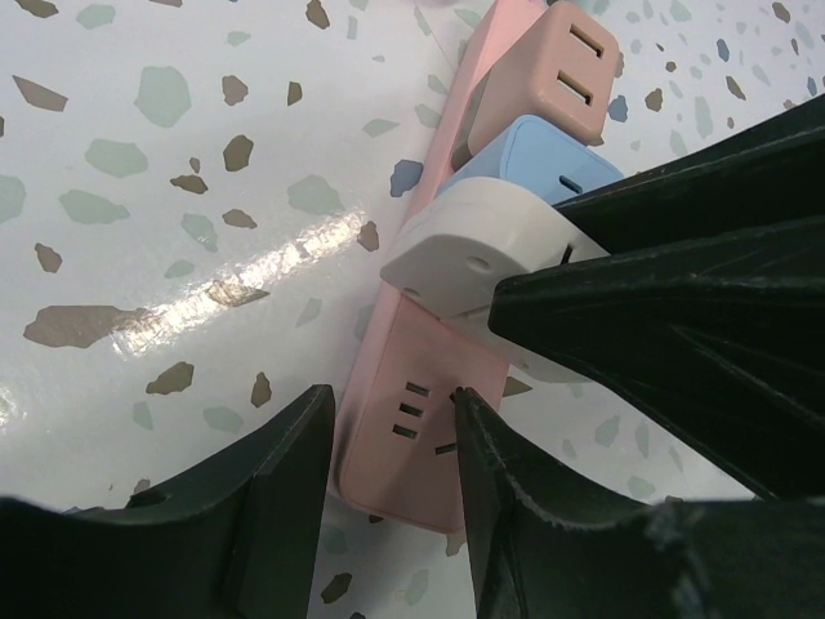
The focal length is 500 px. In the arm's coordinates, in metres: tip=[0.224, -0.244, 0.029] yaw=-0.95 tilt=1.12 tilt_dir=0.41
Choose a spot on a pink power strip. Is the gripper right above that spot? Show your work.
Pink power strip: pixel (393, 470)
Spot straight below the gripper: (393, 396)
Error right in the picture ~ -0.001 m
Error up in the picture ~ -0.020 m
Picture right, in the arm's axes = (cos(yaw), sin(yaw)) = (cos(-0.95), sin(-0.95)) = (0.582, -0.813)
Picture up, in the arm's axes = (-sin(yaw), cos(yaw)) = (0.813, 0.582)
Move = error right * picture right + error up * picture up = -0.001 * (0.582, -0.813) + (-0.020) * (0.813, 0.582) = (-0.017, -0.011) m
Goal = tip + move = (0.224, -0.244) + (-0.017, -0.011) = (0.207, -0.255) m
Length of the move = sqrt((-0.017)**2 + (-0.011)**2) = 0.02025 m
Lined up (within 0.02 m)? 0.02025 >= 0.02, so no
